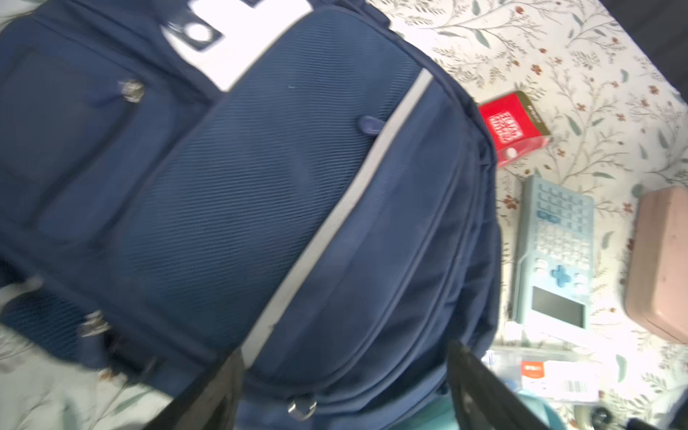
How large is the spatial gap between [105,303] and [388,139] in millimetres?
186

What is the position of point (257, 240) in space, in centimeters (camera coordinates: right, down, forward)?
(-4.9, 1.3, 14.0)

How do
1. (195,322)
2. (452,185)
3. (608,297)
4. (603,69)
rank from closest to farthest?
(195,322) → (452,185) → (608,297) → (603,69)

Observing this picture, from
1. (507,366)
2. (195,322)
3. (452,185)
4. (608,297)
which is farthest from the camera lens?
(608,297)

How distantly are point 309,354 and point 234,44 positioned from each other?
0.20 meters

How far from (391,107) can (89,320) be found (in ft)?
0.74

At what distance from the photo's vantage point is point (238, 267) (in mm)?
136

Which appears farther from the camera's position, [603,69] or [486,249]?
[603,69]

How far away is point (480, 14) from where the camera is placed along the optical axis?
1.209ft

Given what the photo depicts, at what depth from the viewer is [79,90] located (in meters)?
0.16

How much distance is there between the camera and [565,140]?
0.33 metres

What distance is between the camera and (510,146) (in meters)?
0.30

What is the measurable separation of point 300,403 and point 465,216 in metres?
0.15

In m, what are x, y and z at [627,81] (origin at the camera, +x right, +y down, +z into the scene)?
(0.433, -0.191, 0.375)

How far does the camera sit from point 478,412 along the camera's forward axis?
0.07 metres

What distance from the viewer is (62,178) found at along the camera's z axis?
0.466 ft

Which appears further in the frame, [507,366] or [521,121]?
[521,121]

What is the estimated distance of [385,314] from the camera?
0.14m

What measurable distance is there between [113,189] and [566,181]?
0.45m

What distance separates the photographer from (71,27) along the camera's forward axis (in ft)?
0.55

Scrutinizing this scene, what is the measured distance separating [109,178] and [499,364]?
0.34 m

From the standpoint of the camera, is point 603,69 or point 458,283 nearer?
point 458,283

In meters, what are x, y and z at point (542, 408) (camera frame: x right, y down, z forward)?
(0.142, 0.129, 0.174)
